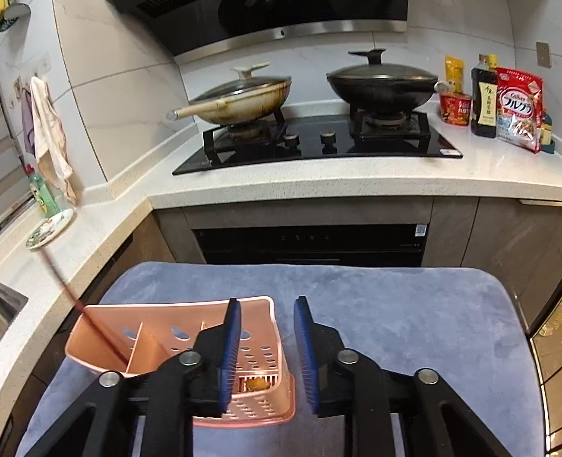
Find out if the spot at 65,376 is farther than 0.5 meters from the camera No
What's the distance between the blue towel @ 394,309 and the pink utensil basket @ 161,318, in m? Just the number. 0.281
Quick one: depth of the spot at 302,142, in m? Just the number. 0.702
